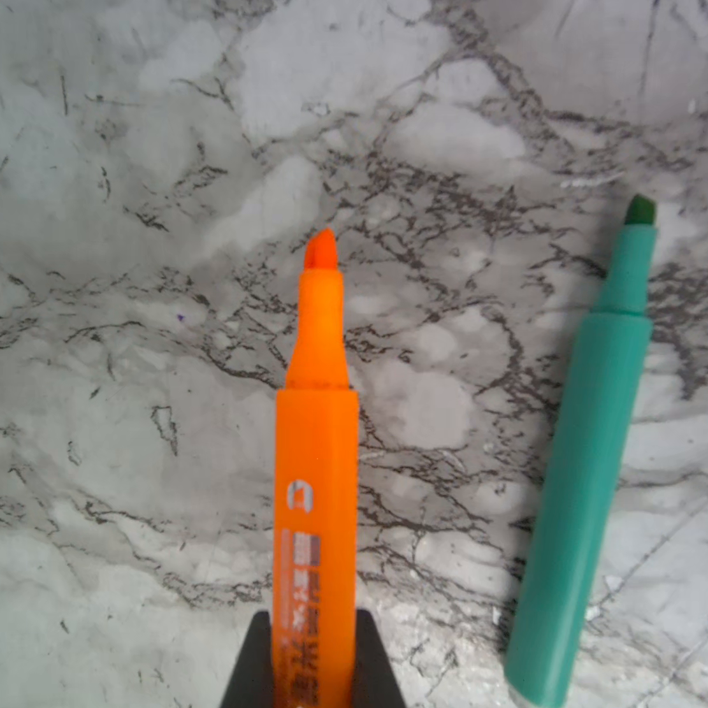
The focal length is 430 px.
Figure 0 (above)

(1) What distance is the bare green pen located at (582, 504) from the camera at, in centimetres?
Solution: I'd estimate 10.4 cm.
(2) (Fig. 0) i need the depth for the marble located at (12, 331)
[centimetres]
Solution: That's 15.0 cm.
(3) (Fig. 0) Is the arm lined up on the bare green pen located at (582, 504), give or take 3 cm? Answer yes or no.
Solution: No.
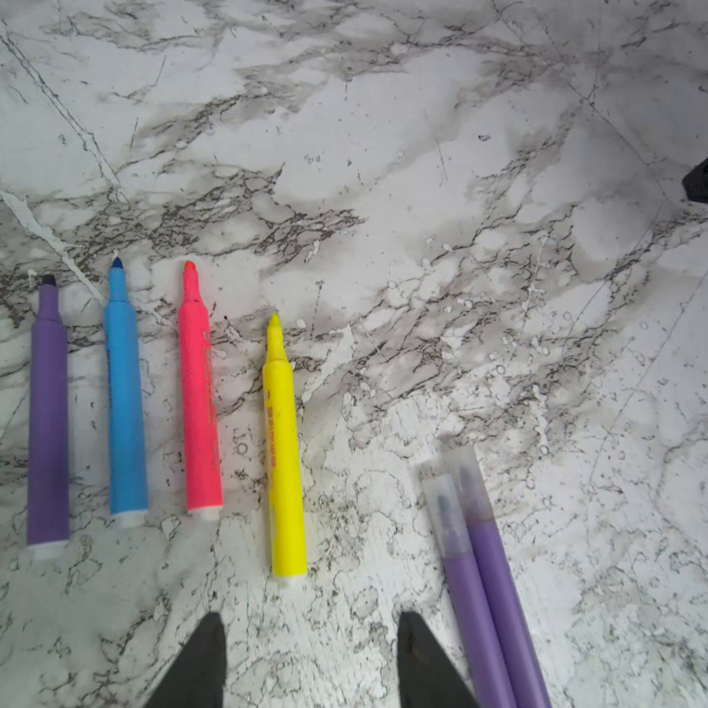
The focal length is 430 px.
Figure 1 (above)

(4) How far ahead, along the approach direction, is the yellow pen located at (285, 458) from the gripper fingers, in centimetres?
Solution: 10.0 cm along the approach axis.
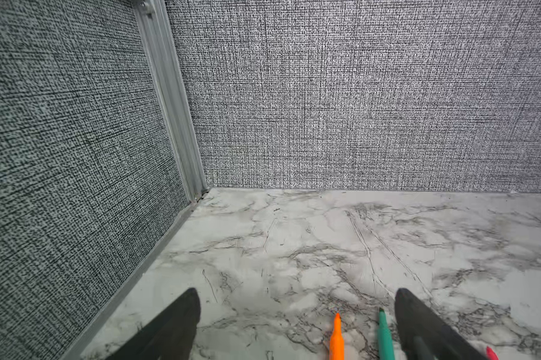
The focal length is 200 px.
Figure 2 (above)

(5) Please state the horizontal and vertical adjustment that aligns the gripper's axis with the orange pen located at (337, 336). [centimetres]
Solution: The move is 4.6 cm to the right and 15.1 cm down.
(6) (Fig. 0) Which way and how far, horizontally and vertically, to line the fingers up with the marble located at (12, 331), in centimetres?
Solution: That's 10.4 cm to the left and 3.8 cm up.
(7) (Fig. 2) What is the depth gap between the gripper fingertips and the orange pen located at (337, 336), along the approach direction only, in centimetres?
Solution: 6.3 cm more.
